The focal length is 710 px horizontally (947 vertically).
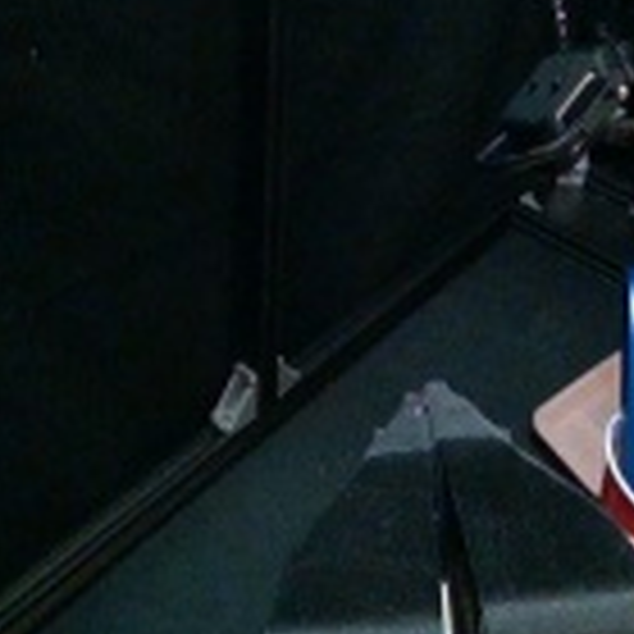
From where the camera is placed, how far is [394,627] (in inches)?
2.93

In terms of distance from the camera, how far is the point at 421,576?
0.08 metres

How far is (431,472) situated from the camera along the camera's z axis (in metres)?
0.11

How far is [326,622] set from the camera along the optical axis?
7.5cm

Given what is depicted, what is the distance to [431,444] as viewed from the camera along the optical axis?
0.407 feet

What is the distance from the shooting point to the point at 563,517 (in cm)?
8.8

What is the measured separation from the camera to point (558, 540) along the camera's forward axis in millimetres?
83

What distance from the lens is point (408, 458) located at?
113 mm

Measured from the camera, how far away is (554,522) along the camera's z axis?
8.7cm
